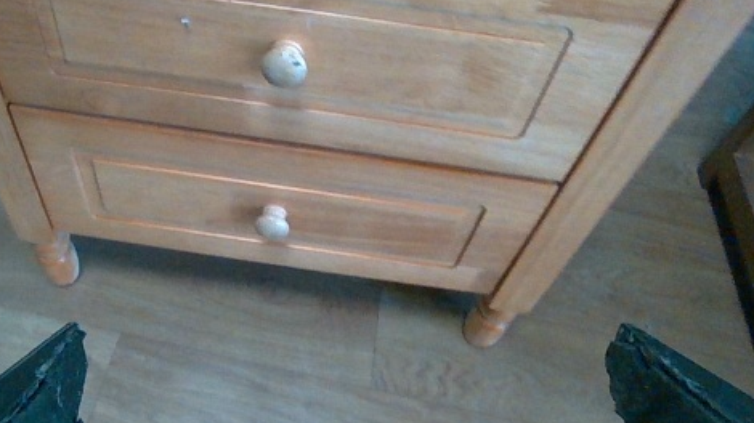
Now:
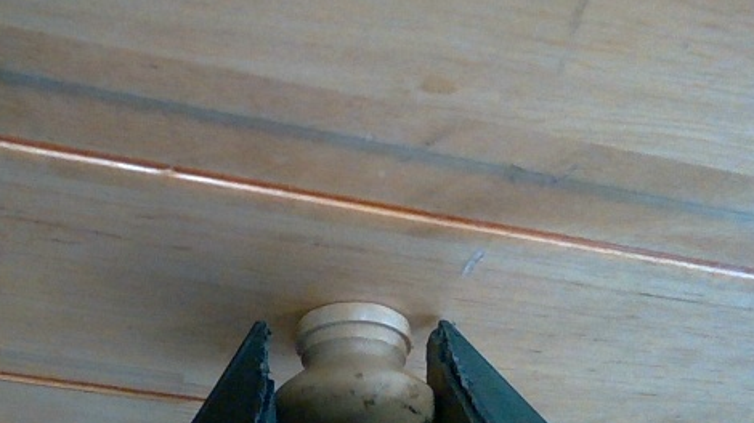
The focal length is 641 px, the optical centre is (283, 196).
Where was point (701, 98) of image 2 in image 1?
out of view
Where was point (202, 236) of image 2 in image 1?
[239, 17]
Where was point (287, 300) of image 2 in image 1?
[264, 40]
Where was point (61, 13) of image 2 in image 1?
out of view
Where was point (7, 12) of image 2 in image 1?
out of view
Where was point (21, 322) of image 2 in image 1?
[195, 57]
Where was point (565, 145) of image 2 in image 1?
out of view
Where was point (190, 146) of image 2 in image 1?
out of view
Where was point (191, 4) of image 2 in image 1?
out of view
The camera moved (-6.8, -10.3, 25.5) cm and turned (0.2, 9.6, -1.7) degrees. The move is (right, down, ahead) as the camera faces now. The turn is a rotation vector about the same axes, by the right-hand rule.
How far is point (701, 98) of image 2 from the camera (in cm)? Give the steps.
Match in image 1: out of view, so can't triangulate
Estimated depth ≈ 6.3 cm
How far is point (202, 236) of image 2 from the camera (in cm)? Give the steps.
Match in image 1: (239, 17)
Lens distortion: small
Without the rotation = (239, 17) rotated by (-0.2, -9.6, 1.7) degrees = (134, 12)
Parallax in y = 12 − 236 = -224 px
Pixels from centre = 12 − 196 = -184 px
Depth = (focal length × move down − pixels from centre × move ahead) ÷ parallax = (641 × (-10.3) − (-184) × 25.5) ÷ (-224) = (-6602.3 − (-4692)) ÷ (-224) = -1910.3 ÷ (-224) = 8.5 cm
